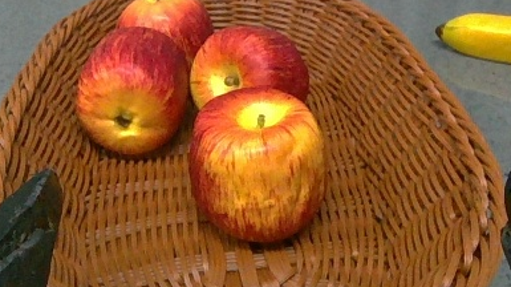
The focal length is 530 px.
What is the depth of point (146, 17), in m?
0.350
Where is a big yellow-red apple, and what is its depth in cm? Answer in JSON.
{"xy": [256, 162], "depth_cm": 23.7}
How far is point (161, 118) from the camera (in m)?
0.304
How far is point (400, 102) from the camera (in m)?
0.315
